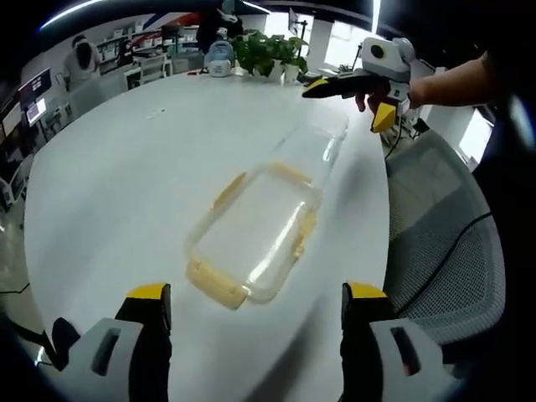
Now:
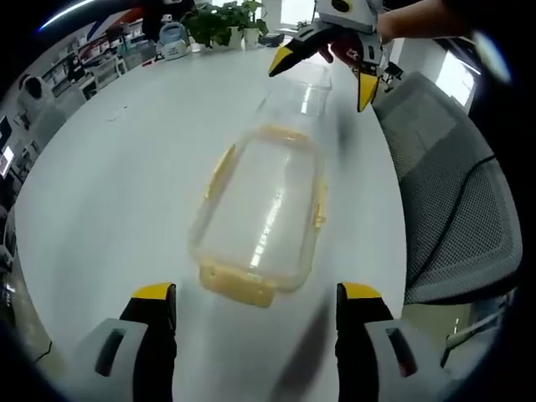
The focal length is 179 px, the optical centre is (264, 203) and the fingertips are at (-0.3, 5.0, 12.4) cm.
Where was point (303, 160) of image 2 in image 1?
[302, 199]
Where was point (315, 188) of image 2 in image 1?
[304, 223]
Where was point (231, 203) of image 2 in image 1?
[231, 219]
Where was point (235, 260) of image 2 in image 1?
[220, 264]
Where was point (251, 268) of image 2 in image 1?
[231, 273]
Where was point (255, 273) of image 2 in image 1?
[233, 278]
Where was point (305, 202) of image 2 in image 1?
[293, 234]
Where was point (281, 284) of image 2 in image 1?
[253, 293]
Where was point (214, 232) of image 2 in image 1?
[210, 237]
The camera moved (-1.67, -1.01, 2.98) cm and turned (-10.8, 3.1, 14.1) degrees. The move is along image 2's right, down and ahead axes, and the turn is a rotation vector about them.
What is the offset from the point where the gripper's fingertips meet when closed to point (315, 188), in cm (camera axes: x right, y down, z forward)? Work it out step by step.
Same point in image 1: (304, 223)
Lens distortion: small
With the camera's turn undone = (304, 223) rotated by (10.8, -3.1, -14.1) degrees = (294, 180)
Parallax in x = 294 - 315 = -21 px
Pixels from centre = 294 - 264 = 30 px
Depth = (focal length * move right - pixels from centre * move ahead) / parallax = (179 * (-1.67) - 30 * 2.98) / (-21) = (-298.93 - 89.4) / (-21) = -388.33 / (-21) = 18.5 cm
Right of the camera = (x - centre x) * depth / focal length = (315 - 264) * 18.5 / 179 = 5.3 cm
Down from the camera = (y - centre y) * depth / focal length = (188 - 203) * 18.5 / 179 = -1.6 cm
Offset = (right, down, depth) - fingertips = (5.3, -1.6, 18.5) - (-0.3, 5.0, 12.4) = (5.6, -6.6, 6.1) cm
Between the fingers? no
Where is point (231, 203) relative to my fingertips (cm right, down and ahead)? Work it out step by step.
Same point in image 1: (231, 219)
Lens distortion: too large to triangulate
Depth ≈ 17.7 cm
Right of the camera = (x - centre x) * depth / focal length = (231 - 264) * 17.7 / 179 = -3.3 cm
Down from the camera = (y - centre y) * depth / focal length = (203 - 203) * 17.7 / 179 = 0.0 cm
Offset = (right, down, depth) - fingertips = (-3.3, 0.0, 17.7) - (-0.3, 5.0, 12.4) = (-3.0, -5.0, 5.3) cm
Between the fingers? no
